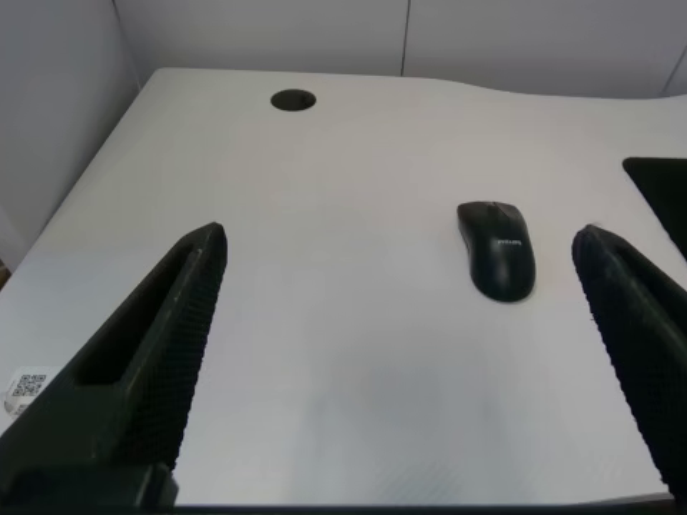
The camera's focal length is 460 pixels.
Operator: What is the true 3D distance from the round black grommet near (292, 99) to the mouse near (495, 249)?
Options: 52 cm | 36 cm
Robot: 36 cm
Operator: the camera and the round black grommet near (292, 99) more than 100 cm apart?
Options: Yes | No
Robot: No
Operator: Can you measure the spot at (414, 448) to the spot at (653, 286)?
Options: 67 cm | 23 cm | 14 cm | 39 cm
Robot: 23 cm
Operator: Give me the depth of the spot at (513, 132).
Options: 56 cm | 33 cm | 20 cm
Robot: 56 cm
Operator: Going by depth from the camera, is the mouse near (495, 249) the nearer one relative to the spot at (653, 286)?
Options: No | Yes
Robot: No
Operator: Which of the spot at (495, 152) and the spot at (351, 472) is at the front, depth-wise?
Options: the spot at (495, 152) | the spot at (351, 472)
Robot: the spot at (351, 472)
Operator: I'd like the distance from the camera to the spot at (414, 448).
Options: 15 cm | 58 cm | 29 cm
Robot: 29 cm
